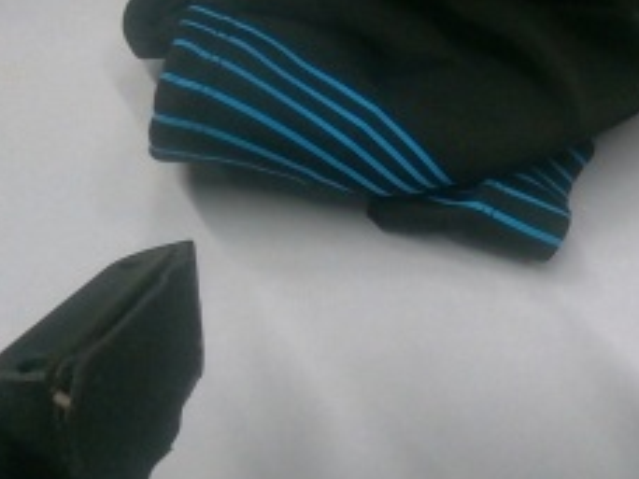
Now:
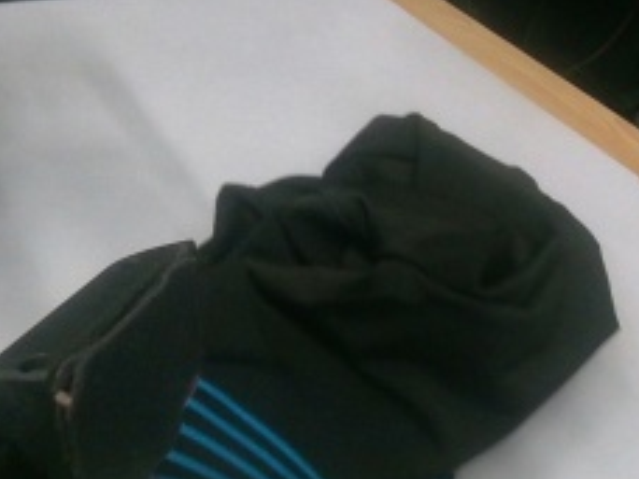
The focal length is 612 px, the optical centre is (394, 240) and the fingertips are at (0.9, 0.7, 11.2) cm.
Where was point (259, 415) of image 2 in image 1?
[327, 70]
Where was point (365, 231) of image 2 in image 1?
out of view
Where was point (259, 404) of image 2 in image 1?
[325, 58]
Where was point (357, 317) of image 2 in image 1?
out of view
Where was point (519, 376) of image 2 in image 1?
out of view
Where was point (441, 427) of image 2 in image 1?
[565, 84]
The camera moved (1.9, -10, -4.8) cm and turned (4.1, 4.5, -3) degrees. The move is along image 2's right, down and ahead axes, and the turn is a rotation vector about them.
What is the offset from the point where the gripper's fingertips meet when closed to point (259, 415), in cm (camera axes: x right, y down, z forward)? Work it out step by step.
In image 1: (327, 70)
Lens distortion: small
With the camera's turn undone = (327, 70) rotated by (-4.1, -4.5, 3) degrees = (287, 110)
Shift in y = 110 − 415 = -305 px
Pixels from centre = 110 − 240 = -130 px
Depth = (focal length × move down − pixels from centre × move ahead) ÷ shift = (612 × (-10) − (-130) × (-4.8)) ÷ (-305) = (-6120 − 624) ÷ (-305) = -6744 ÷ (-305) = 22.1 cm
Right of the camera = (x − centre x) × depth ÷ focal length = (259 − 394) × 22.1 ÷ 612 = -4.9 cm
Down from the camera = (y − centre y) × depth ÷ focal length = (415 − 240) × 22.1 ÷ 612 = 6.3 cm
From the fingertips = (right, down, depth) − fingertips = (-4.9, 6.3, 22.1) − (0.9, 0.7, 11.2) = (-5.8, 5.6, 10.9) cm
Between the fingers? no
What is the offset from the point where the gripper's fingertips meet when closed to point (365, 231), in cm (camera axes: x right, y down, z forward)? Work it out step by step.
In image 1: out of view, so can't triangulate
Estimated depth ≈ 24.4 cm
Right of the camera = (x − centre x) × depth ÷ focal length = (365 − 394) × 24.4 ÷ 612 = -1.2 cm
Down from the camera = (y − centre y) × depth ÷ focal length = (231 − 240) × 24.4 ÷ 612 = -0.4 cm
From the fingertips = (right, down, depth) − fingertips = (-1.2, -0.4, 24.4) − (0.9, 0.7, 11.2) = (-2.1, -1.1, 13.2) cm
Between the fingers? no
